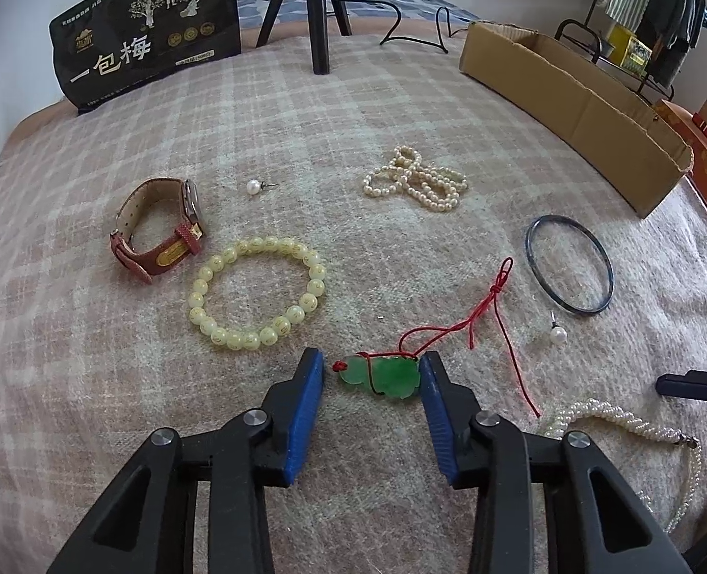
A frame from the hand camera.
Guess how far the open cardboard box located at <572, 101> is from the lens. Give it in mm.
182 mm
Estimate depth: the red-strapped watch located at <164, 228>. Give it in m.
0.152 m
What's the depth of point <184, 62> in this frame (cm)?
24.9 cm
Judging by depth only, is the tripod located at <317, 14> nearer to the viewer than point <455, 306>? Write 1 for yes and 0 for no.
0
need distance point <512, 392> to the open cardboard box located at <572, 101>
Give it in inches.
9.6 in
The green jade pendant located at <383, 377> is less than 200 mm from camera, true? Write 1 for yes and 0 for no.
1
